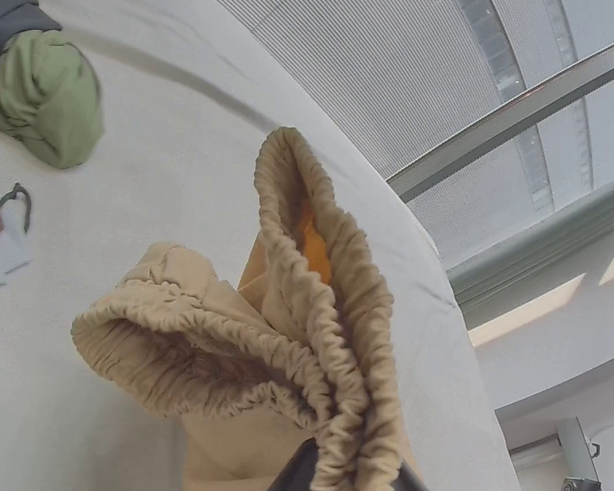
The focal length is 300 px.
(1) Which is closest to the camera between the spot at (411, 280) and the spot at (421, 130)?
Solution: the spot at (411, 280)
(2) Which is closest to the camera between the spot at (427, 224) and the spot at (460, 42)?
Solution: the spot at (460, 42)
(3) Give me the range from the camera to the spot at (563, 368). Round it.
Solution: roughly 1.3 m
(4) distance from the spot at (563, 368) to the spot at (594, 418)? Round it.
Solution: roughly 0.7 m
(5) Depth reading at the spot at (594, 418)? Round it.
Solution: roughly 1.3 m
